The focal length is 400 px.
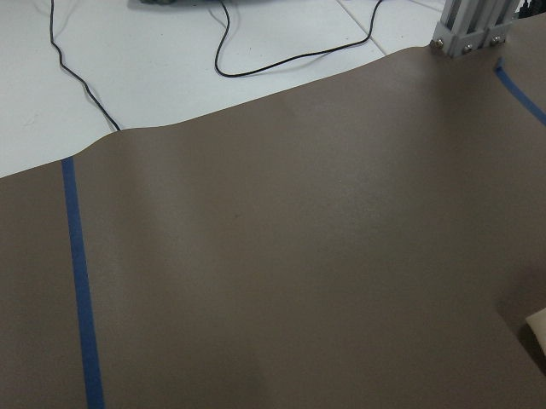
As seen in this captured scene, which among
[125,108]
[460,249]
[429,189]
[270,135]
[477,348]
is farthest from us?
[125,108]

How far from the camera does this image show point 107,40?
2.030ft

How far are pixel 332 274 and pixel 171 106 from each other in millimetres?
361

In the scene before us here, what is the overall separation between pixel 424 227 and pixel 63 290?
26.3cm

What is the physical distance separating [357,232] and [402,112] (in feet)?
0.43

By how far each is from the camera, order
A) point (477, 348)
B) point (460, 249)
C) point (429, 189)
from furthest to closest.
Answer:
point (429, 189) > point (460, 249) > point (477, 348)

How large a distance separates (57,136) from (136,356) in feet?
1.22

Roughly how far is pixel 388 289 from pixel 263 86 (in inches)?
14.33

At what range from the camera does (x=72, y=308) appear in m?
0.27

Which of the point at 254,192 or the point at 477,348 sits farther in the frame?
the point at 254,192

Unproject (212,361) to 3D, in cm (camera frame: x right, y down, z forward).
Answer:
(-3.9, 9.7, 24.9)

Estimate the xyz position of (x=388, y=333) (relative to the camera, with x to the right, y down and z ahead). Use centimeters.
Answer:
(7.3, 8.0, 25.1)

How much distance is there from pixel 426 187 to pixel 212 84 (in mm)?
350

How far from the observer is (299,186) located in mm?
318

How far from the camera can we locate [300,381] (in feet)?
0.79

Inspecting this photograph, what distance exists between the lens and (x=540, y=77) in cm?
36.8

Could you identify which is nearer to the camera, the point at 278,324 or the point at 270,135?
the point at 278,324

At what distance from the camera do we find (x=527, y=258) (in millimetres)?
273

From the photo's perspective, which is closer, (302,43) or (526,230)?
(526,230)

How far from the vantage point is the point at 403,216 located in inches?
11.71

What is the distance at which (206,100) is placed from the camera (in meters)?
0.53

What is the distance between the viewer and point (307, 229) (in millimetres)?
296

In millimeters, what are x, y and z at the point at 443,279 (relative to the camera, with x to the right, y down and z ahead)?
(115, 49, 269)
